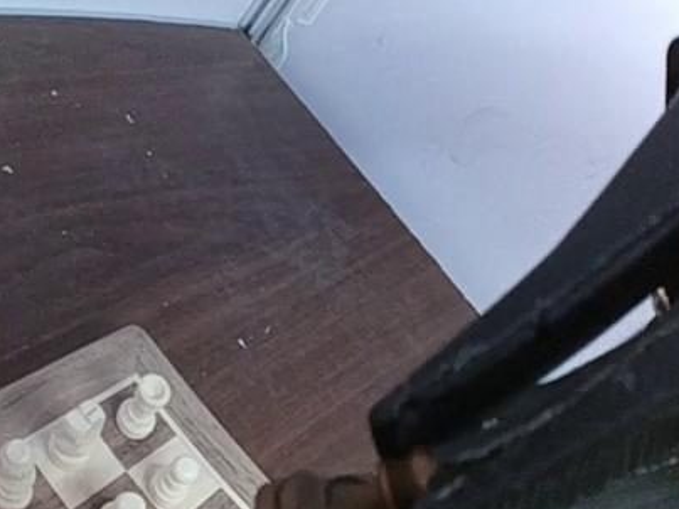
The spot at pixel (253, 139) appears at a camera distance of 47.0 cm.
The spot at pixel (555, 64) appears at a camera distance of 48.4 cm.
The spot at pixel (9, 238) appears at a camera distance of 26.7 cm.
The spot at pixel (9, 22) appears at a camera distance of 36.3 cm.
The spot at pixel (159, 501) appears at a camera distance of 20.6 cm.
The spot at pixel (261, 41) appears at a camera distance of 63.3 cm.
